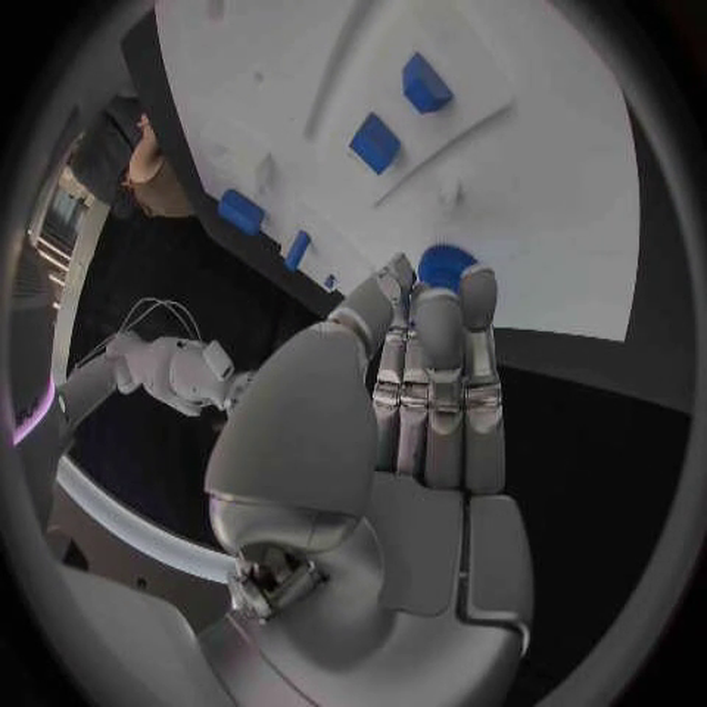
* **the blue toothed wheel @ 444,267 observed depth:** 138 millimeters
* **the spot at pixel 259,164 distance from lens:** 128 millimeters
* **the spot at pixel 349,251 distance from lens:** 207 millimeters
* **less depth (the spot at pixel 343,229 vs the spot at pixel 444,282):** the spot at pixel 444,282
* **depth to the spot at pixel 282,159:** 131 millimeters
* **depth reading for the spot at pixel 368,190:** 123 millimeters
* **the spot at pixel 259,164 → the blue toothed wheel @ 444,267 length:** 167 millimeters
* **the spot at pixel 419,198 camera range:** 113 millimeters
